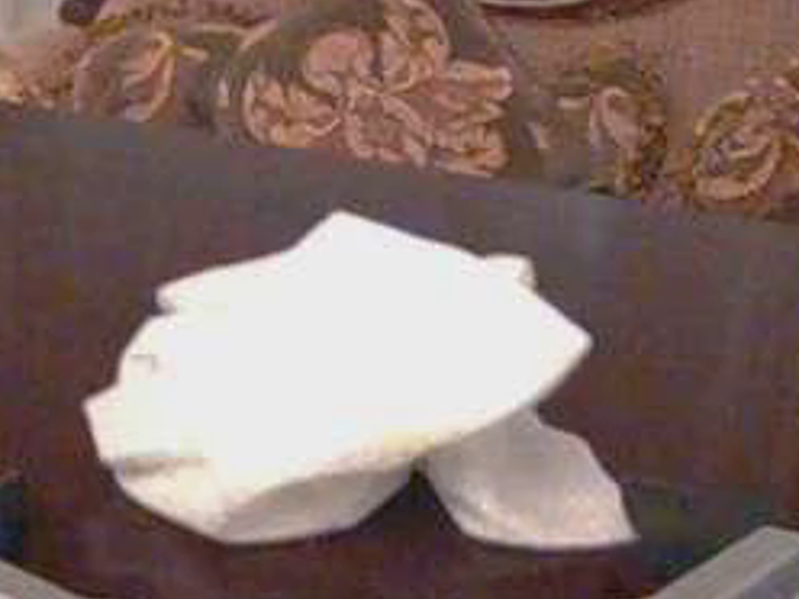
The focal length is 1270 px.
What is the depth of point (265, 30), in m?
1.47
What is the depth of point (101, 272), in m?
0.32
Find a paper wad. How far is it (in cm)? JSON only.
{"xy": [336, 384], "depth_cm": 20.2}
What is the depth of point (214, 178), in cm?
41.1
